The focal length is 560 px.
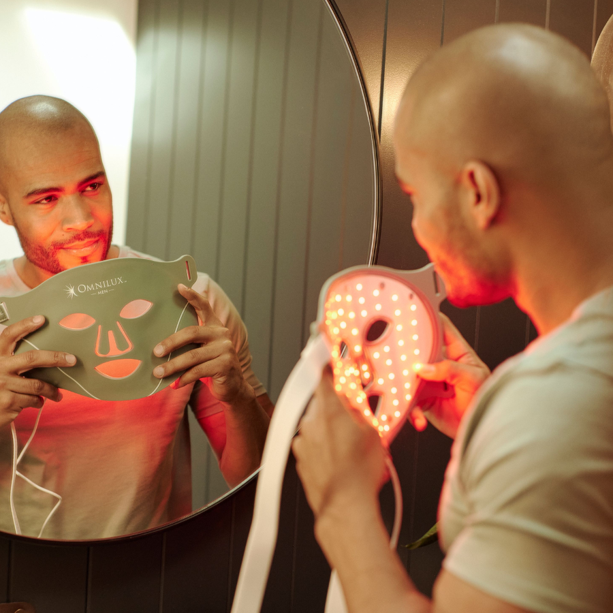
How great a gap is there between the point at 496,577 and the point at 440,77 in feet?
1.24

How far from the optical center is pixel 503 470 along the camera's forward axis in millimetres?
375

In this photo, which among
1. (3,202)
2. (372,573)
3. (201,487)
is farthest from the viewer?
(201,487)

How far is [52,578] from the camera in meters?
0.93

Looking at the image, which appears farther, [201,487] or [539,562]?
[201,487]

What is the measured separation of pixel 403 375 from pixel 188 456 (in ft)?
1.42

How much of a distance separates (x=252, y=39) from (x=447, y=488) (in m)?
0.76

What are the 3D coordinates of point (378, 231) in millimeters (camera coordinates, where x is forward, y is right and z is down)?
(972, 124, -130)

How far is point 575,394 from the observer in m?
0.38

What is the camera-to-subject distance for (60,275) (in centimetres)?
79

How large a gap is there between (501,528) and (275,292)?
62 centimetres

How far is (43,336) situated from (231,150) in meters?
0.40

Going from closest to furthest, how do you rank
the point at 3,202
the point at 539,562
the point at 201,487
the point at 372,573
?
the point at 539,562 < the point at 372,573 < the point at 3,202 < the point at 201,487

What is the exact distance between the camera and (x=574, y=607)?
1.17 ft

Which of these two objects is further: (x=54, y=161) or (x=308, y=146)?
(x=308, y=146)

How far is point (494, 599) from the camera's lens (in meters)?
0.36

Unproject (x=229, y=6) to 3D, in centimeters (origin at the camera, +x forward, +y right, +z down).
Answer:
(90, -12, -48)

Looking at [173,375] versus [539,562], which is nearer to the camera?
[539,562]

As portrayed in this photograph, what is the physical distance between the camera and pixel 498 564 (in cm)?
36

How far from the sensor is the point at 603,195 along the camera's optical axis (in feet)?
1.51

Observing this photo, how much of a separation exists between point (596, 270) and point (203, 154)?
632mm

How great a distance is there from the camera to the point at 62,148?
781 millimetres

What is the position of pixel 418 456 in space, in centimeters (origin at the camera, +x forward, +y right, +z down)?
(106, 21, 28)
